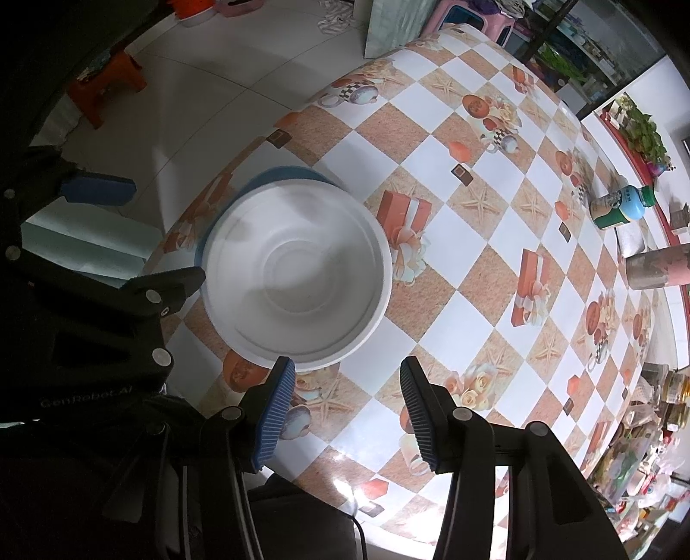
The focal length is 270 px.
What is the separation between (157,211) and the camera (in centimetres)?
76.7

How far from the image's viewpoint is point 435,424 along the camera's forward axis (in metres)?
0.071

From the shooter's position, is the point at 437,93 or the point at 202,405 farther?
the point at 437,93

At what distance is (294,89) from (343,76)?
32.50 inches

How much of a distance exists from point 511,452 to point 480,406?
0.220 m

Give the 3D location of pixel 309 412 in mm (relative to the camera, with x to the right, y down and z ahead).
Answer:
(-36, 111, 230)

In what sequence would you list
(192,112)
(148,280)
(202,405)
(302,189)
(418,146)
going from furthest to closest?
(192,112) → (418,146) → (202,405) → (302,189) → (148,280)

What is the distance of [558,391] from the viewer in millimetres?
253

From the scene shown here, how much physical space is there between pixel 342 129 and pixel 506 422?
14.93 inches

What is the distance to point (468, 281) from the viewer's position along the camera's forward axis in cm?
25.0

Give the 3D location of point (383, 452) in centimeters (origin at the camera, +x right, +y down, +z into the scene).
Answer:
(3.6, 16.0, 23.3)

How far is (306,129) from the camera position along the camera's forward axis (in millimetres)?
239

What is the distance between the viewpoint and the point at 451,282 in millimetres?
248

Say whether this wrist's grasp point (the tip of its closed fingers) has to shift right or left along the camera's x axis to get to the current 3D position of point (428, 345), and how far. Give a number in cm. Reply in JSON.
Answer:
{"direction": "right", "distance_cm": 7.6}

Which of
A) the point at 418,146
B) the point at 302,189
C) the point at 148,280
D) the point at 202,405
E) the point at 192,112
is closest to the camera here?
the point at 148,280

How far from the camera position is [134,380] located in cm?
6.0

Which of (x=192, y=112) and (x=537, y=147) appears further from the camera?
(x=192, y=112)

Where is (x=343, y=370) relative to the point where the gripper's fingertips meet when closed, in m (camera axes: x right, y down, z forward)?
(-0.005, 0.033, 0.106)

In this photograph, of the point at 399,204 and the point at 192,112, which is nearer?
the point at 399,204

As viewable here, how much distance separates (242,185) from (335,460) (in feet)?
0.947

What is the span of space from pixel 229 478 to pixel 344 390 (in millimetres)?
194

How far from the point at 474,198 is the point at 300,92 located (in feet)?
3.180

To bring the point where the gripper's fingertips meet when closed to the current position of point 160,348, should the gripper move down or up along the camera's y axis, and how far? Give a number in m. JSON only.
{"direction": "up", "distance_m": 0.018}

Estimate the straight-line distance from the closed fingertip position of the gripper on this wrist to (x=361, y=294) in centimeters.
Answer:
7.3

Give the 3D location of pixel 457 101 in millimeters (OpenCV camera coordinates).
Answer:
(147, -258, 263)

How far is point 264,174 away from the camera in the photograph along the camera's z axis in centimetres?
19.6

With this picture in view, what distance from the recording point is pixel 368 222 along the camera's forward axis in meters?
0.175
